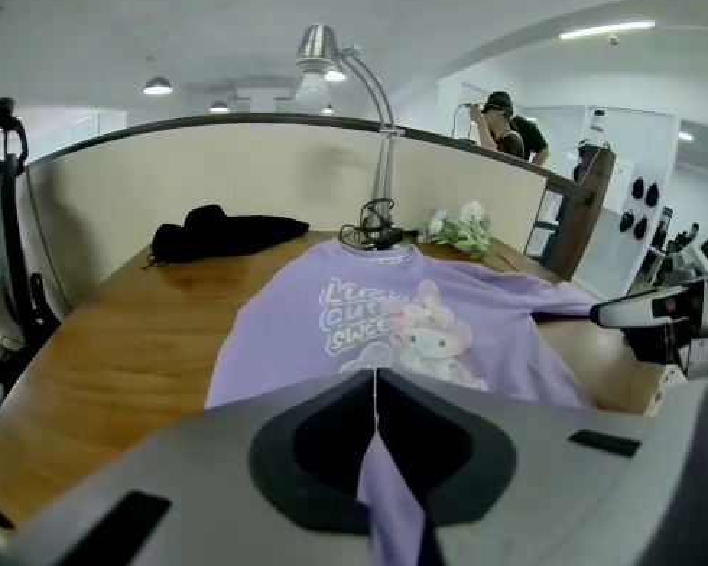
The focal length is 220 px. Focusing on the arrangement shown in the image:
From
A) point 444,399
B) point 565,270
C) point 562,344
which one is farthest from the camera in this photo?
point 565,270

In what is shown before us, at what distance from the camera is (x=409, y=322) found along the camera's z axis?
27.3 centimetres

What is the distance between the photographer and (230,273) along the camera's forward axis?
1.136ft

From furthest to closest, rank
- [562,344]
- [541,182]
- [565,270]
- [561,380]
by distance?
1. [565,270]
2. [541,182]
3. [562,344]
4. [561,380]

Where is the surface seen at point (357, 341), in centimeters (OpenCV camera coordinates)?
(0.4, 6.6, 24.2)

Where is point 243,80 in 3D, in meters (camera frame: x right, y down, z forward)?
(-2.520, -4.327, 3.344)

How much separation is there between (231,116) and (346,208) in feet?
1.162

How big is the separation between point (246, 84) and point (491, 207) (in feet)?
18.657

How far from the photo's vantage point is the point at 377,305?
11.70 inches

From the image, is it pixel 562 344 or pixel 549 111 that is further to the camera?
pixel 549 111

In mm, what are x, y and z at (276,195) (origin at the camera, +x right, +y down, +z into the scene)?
(-186, -204, 479)

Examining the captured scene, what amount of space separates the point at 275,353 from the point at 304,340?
3.4 cm

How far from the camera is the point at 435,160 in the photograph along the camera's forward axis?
49.0cm

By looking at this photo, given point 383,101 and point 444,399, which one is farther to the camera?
point 383,101

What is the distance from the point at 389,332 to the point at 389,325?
0.013m

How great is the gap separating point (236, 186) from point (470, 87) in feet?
12.629

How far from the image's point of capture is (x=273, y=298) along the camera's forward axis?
0.909ft

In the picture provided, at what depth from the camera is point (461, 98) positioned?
236.4 cm

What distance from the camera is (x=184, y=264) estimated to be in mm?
356

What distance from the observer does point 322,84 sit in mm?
233

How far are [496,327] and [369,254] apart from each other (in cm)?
23.7

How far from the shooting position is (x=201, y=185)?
0.433 metres

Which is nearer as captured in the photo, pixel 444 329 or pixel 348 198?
pixel 444 329
